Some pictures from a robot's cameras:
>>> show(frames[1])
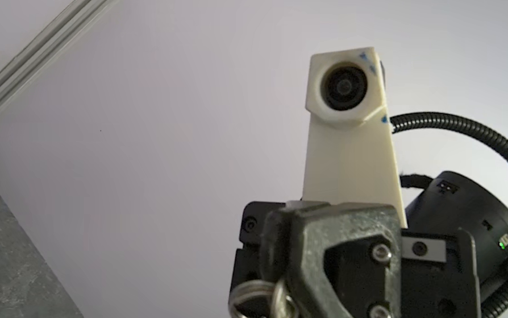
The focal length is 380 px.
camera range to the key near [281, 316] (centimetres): 10.5
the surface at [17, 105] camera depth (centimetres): 69.0
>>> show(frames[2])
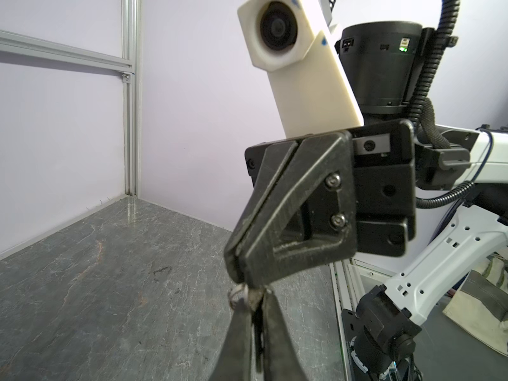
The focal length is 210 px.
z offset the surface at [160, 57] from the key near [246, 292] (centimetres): 55.0
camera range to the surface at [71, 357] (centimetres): 32.6
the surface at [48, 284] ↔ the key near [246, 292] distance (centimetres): 53.1
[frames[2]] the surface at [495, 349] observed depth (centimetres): 50.8
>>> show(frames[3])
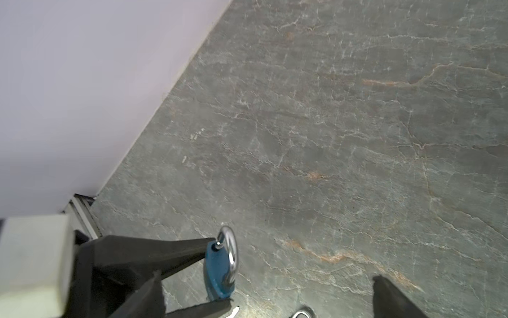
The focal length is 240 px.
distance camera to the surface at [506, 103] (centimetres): 29.0
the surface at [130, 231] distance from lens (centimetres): 51.4
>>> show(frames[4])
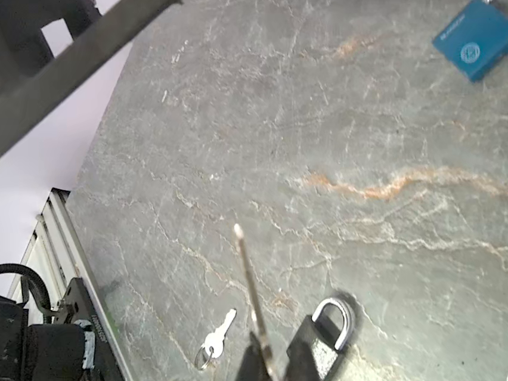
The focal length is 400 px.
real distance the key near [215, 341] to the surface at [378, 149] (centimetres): 19.7
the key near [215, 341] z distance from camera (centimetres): 34.4
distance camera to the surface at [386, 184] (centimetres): 25.7
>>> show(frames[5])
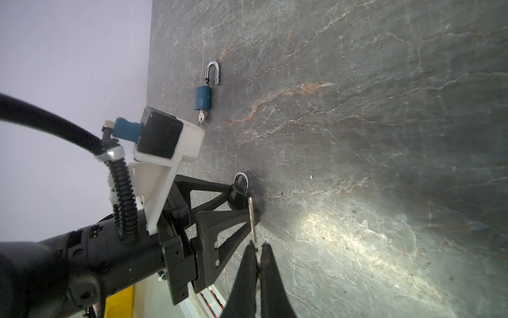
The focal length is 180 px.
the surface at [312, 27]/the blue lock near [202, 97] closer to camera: surface at [312, 27]
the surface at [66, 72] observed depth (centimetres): 47.7
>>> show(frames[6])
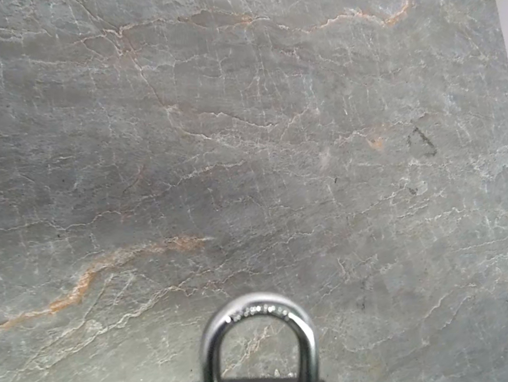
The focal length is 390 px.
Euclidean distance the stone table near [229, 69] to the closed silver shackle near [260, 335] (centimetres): 21.6
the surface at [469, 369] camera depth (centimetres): 41.7
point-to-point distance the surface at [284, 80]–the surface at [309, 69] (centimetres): 3.7
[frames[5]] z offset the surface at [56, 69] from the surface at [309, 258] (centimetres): 29.0
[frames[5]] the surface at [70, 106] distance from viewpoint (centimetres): 49.2
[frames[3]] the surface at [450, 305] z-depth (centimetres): 26.0
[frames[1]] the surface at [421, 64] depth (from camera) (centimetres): 70.4
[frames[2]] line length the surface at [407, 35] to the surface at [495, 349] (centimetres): 73.7
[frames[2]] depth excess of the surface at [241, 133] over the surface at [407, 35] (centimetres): 50.1
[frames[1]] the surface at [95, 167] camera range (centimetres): 68.3
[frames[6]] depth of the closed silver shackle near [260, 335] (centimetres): 31.1
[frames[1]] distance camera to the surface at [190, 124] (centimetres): 69.3
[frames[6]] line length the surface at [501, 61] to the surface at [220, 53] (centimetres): 47.9
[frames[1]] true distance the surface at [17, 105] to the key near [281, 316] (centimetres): 75.7
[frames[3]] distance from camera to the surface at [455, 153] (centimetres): 29.9
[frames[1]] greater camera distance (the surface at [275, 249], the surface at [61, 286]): surface at [61, 286]
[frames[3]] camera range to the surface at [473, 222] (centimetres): 27.2
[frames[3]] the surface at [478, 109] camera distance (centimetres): 30.1
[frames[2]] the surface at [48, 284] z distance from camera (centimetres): 41.2
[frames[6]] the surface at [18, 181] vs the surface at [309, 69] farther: surface at [309, 69]
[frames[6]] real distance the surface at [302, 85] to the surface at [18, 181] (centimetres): 26.2
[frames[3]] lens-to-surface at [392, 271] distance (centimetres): 29.3
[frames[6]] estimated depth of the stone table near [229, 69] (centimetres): 35.7
